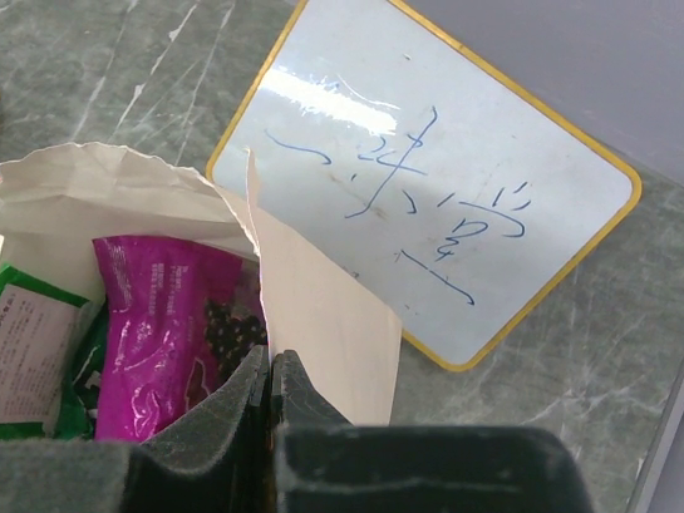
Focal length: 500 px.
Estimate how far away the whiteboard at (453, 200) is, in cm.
40.7
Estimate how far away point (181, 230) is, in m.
0.290
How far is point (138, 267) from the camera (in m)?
0.295
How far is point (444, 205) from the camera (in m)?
0.401
